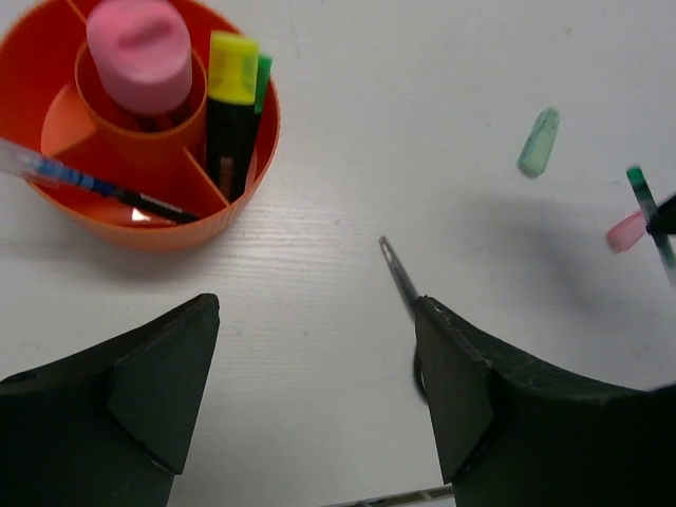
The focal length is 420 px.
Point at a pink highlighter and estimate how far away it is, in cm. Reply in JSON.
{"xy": [137, 37], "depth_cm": 17.0}
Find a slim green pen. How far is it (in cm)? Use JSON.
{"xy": [639, 185], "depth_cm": 30.8}
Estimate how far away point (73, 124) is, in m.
0.274
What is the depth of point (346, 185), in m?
0.365
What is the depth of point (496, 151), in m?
0.425
